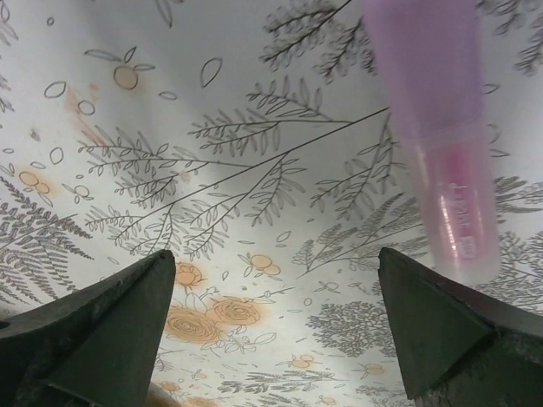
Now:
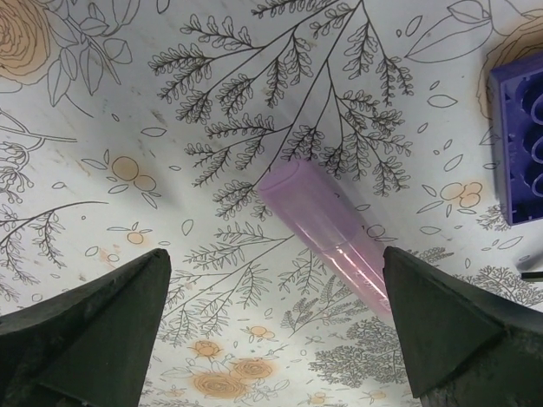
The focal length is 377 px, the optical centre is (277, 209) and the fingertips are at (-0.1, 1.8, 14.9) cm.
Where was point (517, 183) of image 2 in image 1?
out of view
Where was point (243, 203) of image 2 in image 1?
[309, 43]
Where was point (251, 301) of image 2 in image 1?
[265, 216]
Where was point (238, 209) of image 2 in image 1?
[297, 53]
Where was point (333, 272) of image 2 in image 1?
[400, 189]
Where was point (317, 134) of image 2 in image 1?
out of view
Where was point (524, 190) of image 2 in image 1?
out of view
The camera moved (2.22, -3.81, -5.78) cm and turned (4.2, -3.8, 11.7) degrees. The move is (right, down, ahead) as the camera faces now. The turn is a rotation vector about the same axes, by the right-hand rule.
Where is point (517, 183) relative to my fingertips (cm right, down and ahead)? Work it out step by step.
Match in image 1: out of view, so can't triangulate
Depth: about 14.1 cm
Right of the camera = (x - centre x) * depth / focal length = (517 - 277) * 14.1 / 377 = 9.0 cm
Down from the camera = (y - centre y) * depth / focal length = (183 - 209) * 14.1 / 377 = -1.0 cm
Offset = (right, down, depth) - fingertips = (9.0, -1.0, 14.1) - (-0.1, 1.8, 14.9) = (9.1, -2.8, -0.8) cm
Between the fingers? no
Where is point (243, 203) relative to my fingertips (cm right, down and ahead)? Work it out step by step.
Match in image 1: (309, 43)
Lens distortion: small
Without the rotation = (309, 43) rotated by (-4.2, 3.8, -11.7) degrees = (302, 69)
Disparity in y = 69 - 203 = -134 px
Pixels from centre = 69 - 209 = -140 px
Depth = (focal length * move down - pixels from centre * move ahead) / disparity = (377 * (-3.81) - (-140) * (-5.78)) / (-134) = (-1436.37 - 809.2) / (-134) = -2245.57 / (-134) = 16.8 cm
Right of the camera = (x - centre x) * depth / focal length = (243 - 277) * 16.8 / 377 = -1.5 cm
Down from the camera = (y - centre y) * depth / focal length = (203 - 209) * 16.8 / 377 = -0.3 cm
Offset = (right, down, depth) - fingertips = (-1.5, -0.3, 16.8) - (-0.1, 1.8, 14.9) = (-1.4, -2.1, 1.9) cm
Between the fingers? no
